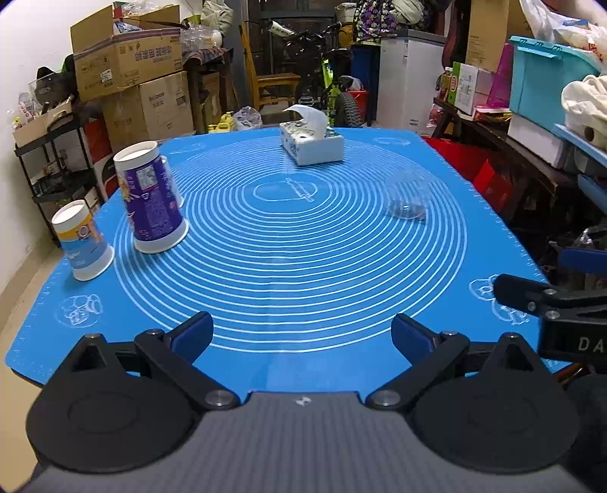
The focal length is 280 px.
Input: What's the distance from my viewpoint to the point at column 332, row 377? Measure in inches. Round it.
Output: 8 in.
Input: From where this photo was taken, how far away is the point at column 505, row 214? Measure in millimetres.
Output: 723 mm.
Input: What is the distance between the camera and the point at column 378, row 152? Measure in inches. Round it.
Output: 22 in.
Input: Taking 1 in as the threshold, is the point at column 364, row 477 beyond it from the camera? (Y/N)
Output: Y.
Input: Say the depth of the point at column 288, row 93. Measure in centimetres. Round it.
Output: 234 cm.
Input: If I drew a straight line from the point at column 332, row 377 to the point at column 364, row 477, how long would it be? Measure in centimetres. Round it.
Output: 18 cm.
